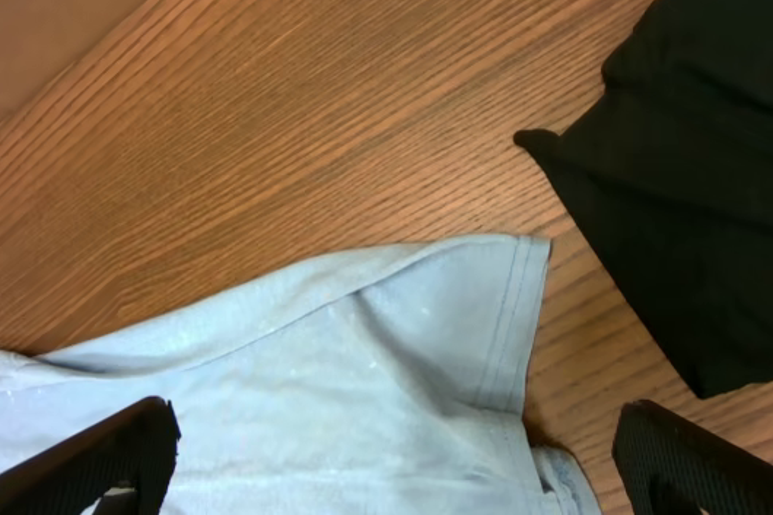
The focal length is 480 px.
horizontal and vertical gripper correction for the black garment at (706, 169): right 13.8 cm / up 1.7 cm
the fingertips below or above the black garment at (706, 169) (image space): below
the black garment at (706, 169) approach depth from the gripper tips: 13.4 cm
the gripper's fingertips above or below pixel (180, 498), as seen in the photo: above
